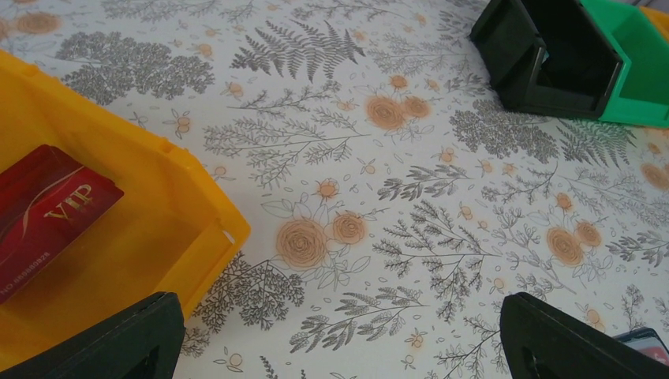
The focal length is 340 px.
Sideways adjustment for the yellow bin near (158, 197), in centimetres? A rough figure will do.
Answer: left: 13 cm
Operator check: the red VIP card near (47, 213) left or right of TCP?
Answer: left
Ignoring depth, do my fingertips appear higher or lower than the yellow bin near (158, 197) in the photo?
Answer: lower
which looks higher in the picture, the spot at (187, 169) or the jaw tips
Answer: the spot at (187, 169)
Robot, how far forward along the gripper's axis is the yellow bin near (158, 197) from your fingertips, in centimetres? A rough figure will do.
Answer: 14 cm
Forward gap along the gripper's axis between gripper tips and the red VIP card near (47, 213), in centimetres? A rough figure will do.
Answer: 11 cm
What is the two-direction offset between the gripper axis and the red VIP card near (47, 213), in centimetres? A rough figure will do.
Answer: left: 18 cm, then down: 3 cm
